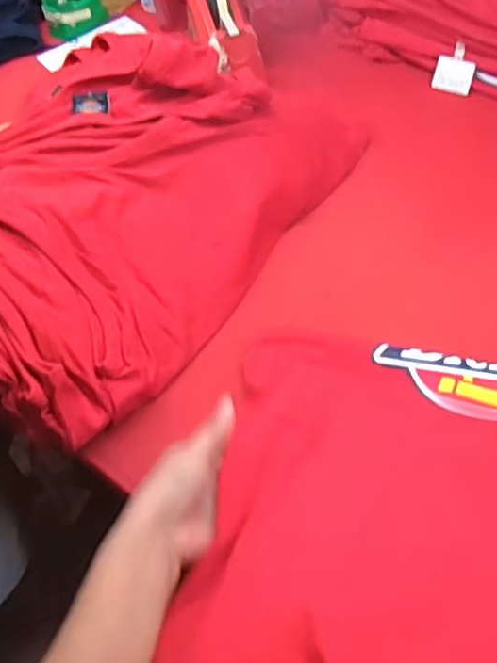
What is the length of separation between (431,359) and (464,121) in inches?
15.55

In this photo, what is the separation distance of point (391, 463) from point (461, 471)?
5.8 centimetres

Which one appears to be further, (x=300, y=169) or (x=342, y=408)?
(x=300, y=169)

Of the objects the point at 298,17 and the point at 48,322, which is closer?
the point at 48,322

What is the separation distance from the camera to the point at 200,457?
0.47 metres

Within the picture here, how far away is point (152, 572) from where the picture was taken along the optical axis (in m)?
0.43

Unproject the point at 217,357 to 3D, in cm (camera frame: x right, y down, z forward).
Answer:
(-3.0, 2.4, 60.7)

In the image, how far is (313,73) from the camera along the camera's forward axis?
871 millimetres

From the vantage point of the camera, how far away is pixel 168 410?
57.7 centimetres

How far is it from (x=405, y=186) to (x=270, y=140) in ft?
0.61

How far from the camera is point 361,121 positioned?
78.8 centimetres

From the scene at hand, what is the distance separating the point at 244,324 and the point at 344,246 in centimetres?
15.2

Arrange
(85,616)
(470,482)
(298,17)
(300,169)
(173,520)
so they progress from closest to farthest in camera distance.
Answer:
(85,616), (173,520), (470,482), (300,169), (298,17)

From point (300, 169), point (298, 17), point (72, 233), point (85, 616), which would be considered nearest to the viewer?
point (85, 616)

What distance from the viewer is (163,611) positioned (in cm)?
43.2

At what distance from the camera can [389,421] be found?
0.54 m

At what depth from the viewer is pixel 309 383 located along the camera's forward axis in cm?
57.0

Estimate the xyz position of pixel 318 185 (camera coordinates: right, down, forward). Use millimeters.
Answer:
(85, -178, 708)

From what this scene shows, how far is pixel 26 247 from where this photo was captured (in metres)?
0.59

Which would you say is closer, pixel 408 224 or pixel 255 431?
pixel 255 431

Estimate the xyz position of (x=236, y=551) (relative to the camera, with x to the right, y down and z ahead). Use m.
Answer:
(-0.008, 0.163, 0.469)

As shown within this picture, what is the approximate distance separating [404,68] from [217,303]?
0.49 m

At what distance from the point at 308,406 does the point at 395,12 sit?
0.60 m
